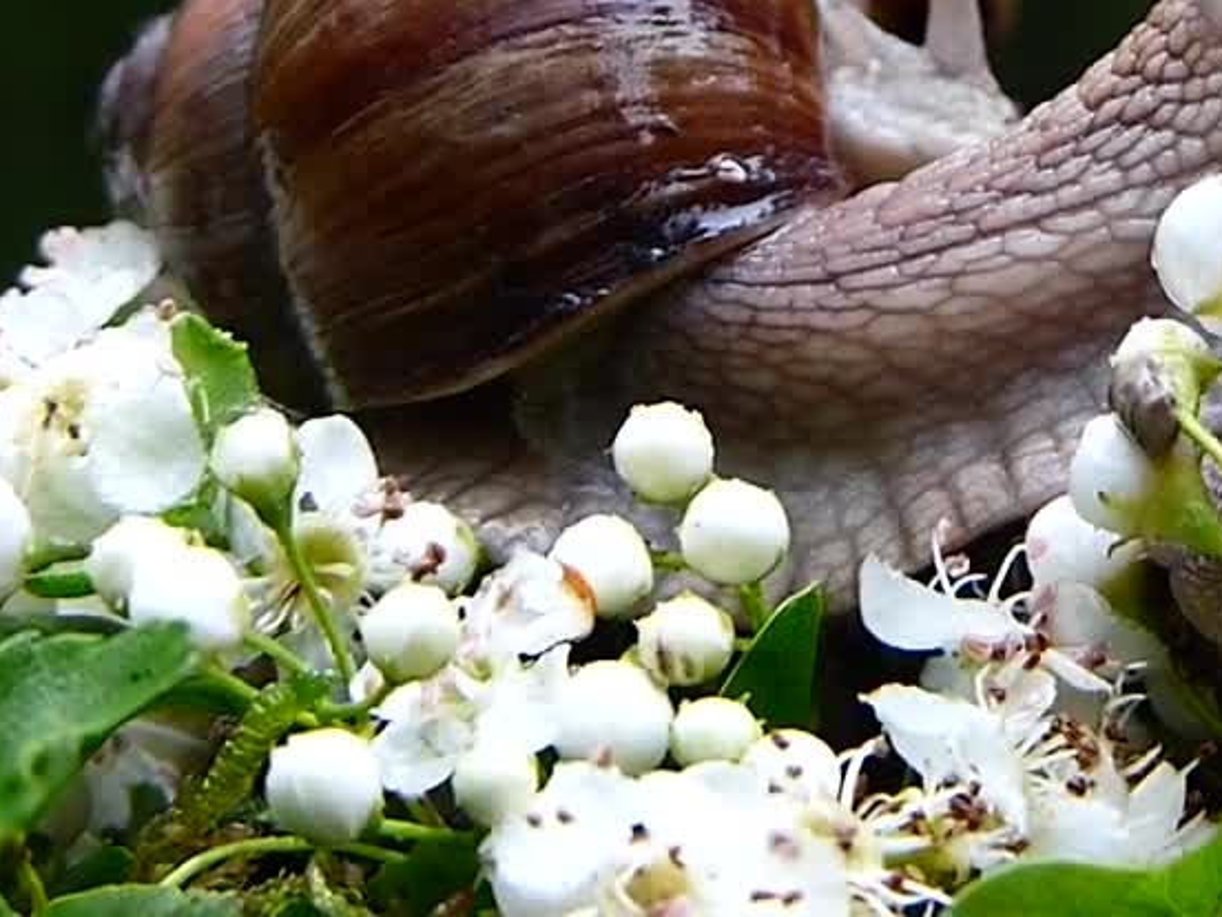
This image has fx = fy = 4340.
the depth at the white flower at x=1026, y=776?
21.8 cm
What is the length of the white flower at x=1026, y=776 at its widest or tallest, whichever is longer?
1.8 cm
